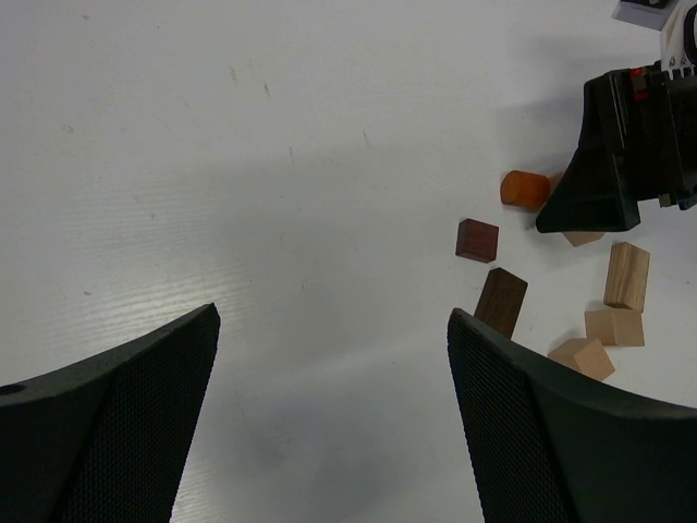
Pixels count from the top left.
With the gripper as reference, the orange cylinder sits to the right.
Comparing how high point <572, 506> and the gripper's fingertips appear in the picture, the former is lower.
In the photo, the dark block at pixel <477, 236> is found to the right of the gripper.
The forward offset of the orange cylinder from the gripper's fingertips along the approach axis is 191 mm.
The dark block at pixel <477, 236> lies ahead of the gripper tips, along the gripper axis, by 153 mm.
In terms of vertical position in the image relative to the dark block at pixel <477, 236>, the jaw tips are further down.
